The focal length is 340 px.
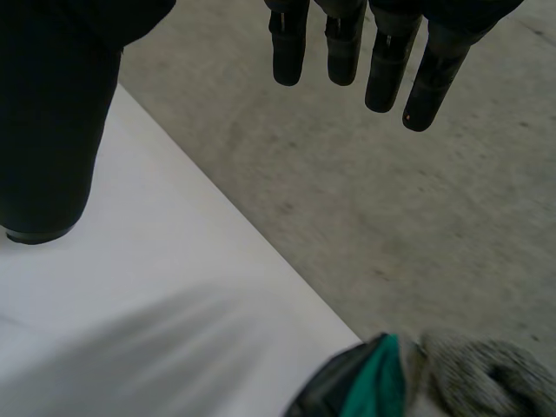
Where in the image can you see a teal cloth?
(378, 387)

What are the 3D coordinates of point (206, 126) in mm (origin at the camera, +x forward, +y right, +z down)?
(713, -143, -165)

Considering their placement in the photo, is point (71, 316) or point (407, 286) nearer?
point (71, 316)

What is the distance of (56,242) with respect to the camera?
0.820ft

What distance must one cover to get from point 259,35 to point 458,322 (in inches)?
25.40

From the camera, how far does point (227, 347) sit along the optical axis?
0.988 ft

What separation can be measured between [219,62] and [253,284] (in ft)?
1.59

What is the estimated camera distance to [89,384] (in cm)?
18.7

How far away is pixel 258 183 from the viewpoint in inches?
26.65

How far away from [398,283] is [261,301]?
0.948ft

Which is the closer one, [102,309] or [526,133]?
[102,309]

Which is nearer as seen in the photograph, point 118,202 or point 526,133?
point 118,202

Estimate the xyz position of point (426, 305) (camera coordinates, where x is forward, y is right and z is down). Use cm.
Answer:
(58.2, 26.0, 17.0)

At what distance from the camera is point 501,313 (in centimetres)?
54.8

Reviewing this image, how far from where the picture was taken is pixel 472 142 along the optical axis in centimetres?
56.7

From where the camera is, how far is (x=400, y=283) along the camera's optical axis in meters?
0.59

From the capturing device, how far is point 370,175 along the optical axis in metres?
0.61

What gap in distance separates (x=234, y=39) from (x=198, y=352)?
2.059ft
